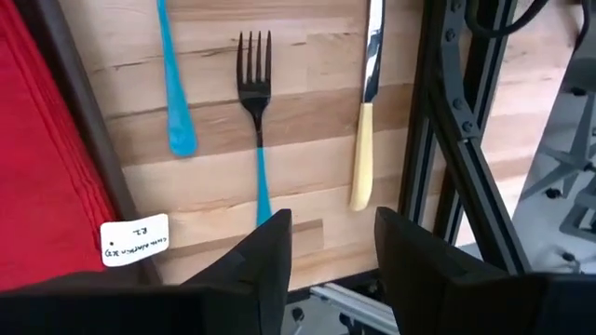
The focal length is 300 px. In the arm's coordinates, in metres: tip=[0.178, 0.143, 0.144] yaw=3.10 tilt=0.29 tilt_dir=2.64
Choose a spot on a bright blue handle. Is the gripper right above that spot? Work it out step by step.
Bright blue handle: pixel (181, 129)
Where the gripper would land: (265, 102)
Gap right in the image ~ -0.067 m
Gap up in the image ~ -0.015 m
Image right, in the arm's axes = (cos(yaw), sin(yaw)) = (cos(3.10), sin(3.10)) = (-0.999, 0.042)
Image up, in the arm's axes = (-sin(yaw), cos(yaw)) = (-0.042, -0.999)
Move = gap right * image right + gap up * image up = -0.067 * (-0.999, 0.042) + (-0.015) * (-0.042, -0.999) = (0.068, 0.012) m
Target = tip + move = (0.178, 0.143) + (0.068, 0.012) = (0.246, 0.155) m
Distance to move = sqrt(0.068**2 + 0.012**2) = 0.069 m
Lined up (within 0.02 m)? 0.069 >= 0.02, so no
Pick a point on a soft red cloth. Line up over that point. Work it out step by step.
Soft red cloth: pixel (54, 204)
Where the gripper would land: (265, 102)
Gap right in the image ~ -0.165 m
Gap up in the image ~ -0.060 m
Image right, in the arm's axes = (cos(yaw), sin(yaw)) = (cos(3.10), sin(3.10)) = (-0.999, 0.042)
Image up, in the arm's axes = (-sin(yaw), cos(yaw)) = (-0.042, -0.999)
Move = gap right * image right + gap up * image up = -0.165 * (-0.999, 0.042) + (-0.060) * (-0.042, -0.999) = (0.167, 0.053) m
Target = tip + move = (0.178, 0.143) + (0.167, 0.053) = (0.345, 0.196) m
Distance to move = sqrt(0.167**2 + 0.053**2) = 0.175 m
Lined up already (within 0.02 m)? 0.175 >= 0.02, so no
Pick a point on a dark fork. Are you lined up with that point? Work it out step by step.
Dark fork: pixel (253, 87)
Where the gripper would land: (265, 102)
Gap right in the image ~ -0.008 m
Gap up in the image ~ 0.012 m
Image right, in the arm's axes = (cos(yaw), sin(yaw)) = (cos(3.10), sin(3.10)) = (-0.999, 0.042)
Image up, in the arm's axes = (-sin(yaw), cos(yaw)) = (-0.042, -0.999)
Move = gap right * image right + gap up * image up = -0.008 * (-0.999, 0.042) + 0.012 * (-0.042, -0.999) = (0.007, -0.012) m
Target = tip + move = (0.178, 0.143) + (0.007, -0.012) = (0.185, 0.131) m
Distance to move = sqrt(0.007**2 + (-0.012)**2) = 0.014 m
Lined up (within 0.02 m)? 0.014 < 0.02, so yes
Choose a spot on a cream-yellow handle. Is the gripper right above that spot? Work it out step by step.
Cream-yellow handle: pixel (363, 161)
Where the gripper would land: (265, 102)
Gap right in the image ~ 0.092 m
Gap up in the image ~ -0.063 m
Image right, in the arm's axes = (cos(yaw), sin(yaw)) = (cos(3.10), sin(3.10)) = (-0.999, 0.042)
Image up, in the arm's axes = (-sin(yaw), cos(yaw)) = (-0.042, -0.999)
Move = gap right * image right + gap up * image up = 0.092 * (-0.999, 0.042) + (-0.063) * (-0.042, -0.999) = (-0.089, 0.067) m
Target = tip + move = (0.178, 0.143) + (-0.089, 0.067) = (0.089, 0.210) m
Distance to move = sqrt((-0.089)**2 + 0.067**2) = 0.111 m
Lined up (within 0.02 m)? 0.111 >= 0.02, so no
